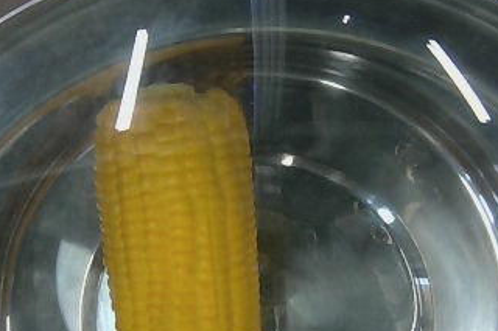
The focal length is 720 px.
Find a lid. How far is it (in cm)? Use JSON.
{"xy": [478, 221], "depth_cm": 24.6}
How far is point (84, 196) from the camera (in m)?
0.237
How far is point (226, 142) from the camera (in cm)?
22.0
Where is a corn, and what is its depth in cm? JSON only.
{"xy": [175, 174], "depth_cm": 21.6}
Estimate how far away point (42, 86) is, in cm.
18.2
